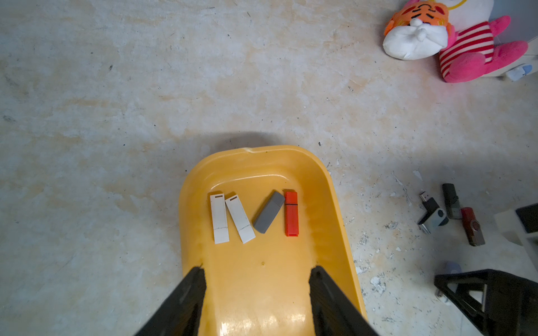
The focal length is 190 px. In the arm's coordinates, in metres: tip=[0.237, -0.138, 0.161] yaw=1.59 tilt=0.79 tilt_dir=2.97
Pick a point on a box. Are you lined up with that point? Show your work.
Box: at (335, 203)
Going straight down, the gripper lands at: (239, 249)
Gap right in the picture ≈ 0.098 m
Gap up in the picture ≈ 0.046 m
Picture right, in the arm's axes = (cos(yaw), sin(yaw)) = (cos(1.59), sin(1.59)) = (-0.019, 1.000)
Picture up, in the arm's axes = (-sin(yaw), cos(yaw)) = (-1.000, -0.019)
Move = gap right × picture right + gap up × picture up = 0.098 × (-0.019, 1.000) + 0.046 × (-1.000, -0.019) = (-0.048, 0.097) m
New position = tip + move = (0.237, -0.138) + (-0.048, 0.097) = (0.189, -0.041) m
Distance to move = √((-0.048)² + 0.097²) = 0.108 m
Lined up (within 0.02 m)? 0.108 ≥ 0.02, so no
